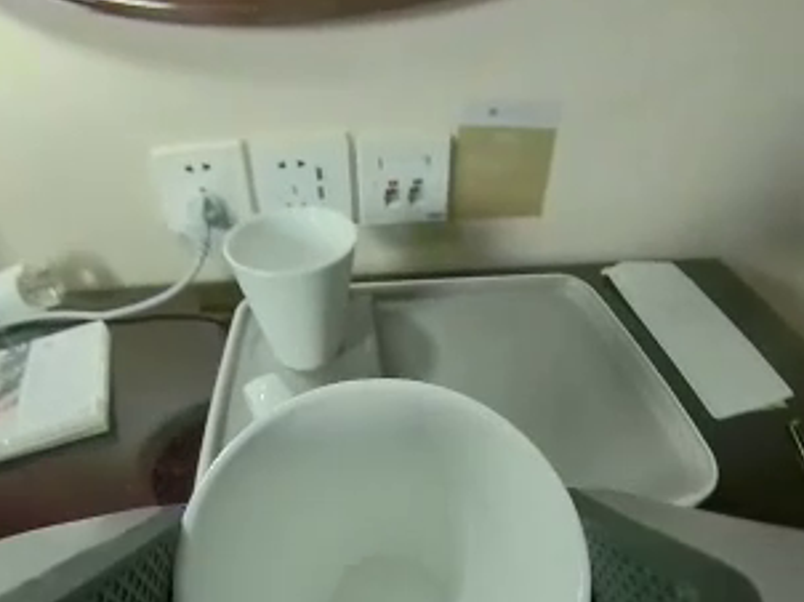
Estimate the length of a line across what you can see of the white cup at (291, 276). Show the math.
True size ≈ 11.1 cm
Endpoints: (291, 211), (291, 368)
Apparent size = 368 - 211 = 157 px
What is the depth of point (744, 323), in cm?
34.5
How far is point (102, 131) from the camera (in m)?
0.32
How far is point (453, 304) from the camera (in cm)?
35.3
